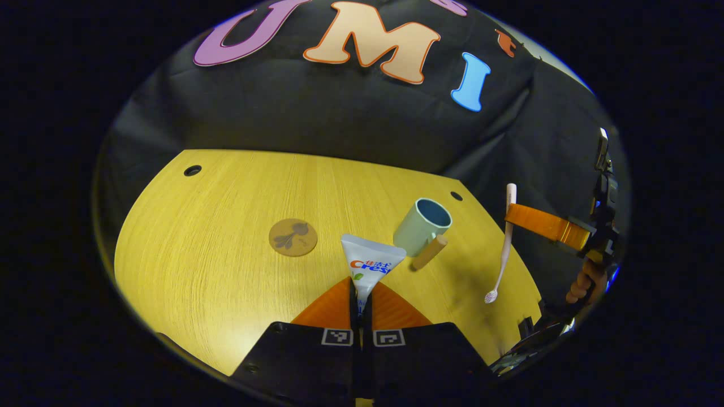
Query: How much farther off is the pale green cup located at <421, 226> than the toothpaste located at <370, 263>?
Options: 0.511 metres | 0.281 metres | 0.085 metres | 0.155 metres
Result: 0.155 metres
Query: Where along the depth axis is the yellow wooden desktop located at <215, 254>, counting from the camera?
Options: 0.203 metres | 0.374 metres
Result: 0.203 metres
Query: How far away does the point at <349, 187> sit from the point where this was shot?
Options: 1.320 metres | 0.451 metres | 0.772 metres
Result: 0.451 metres
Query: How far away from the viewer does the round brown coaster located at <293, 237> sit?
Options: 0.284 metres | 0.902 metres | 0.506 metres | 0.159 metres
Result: 0.284 metres
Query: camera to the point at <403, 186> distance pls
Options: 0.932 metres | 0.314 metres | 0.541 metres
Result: 0.541 metres
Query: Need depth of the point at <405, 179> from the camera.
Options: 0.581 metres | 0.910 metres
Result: 0.581 metres
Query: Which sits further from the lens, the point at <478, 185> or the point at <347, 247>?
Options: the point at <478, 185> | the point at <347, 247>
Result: the point at <478, 185>
